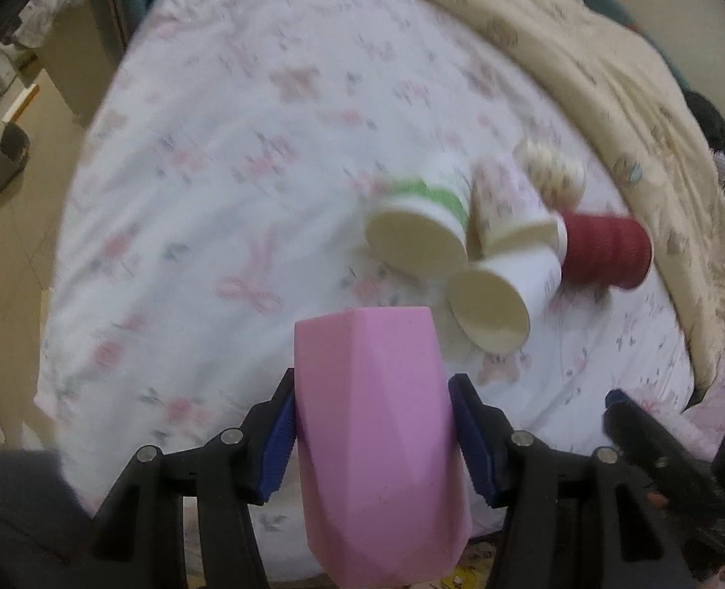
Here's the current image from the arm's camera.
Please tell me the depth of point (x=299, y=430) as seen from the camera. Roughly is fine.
4 inches

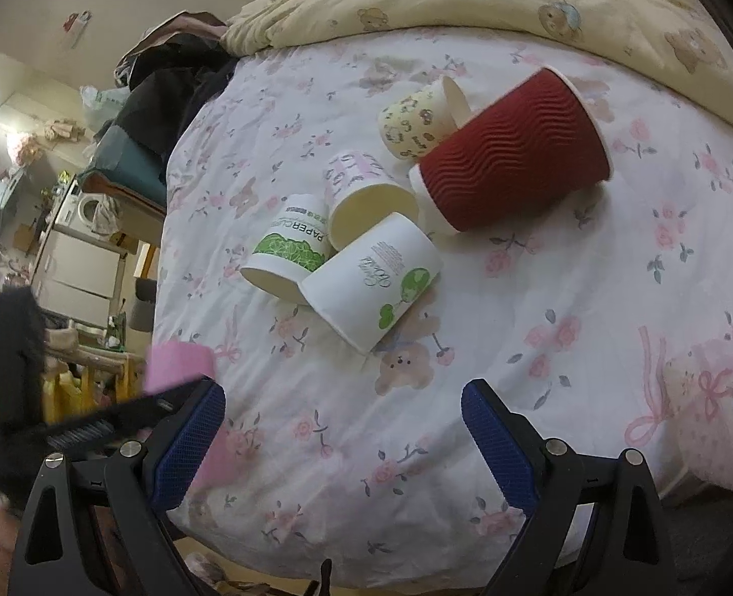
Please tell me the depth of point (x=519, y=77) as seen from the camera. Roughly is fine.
9 inches

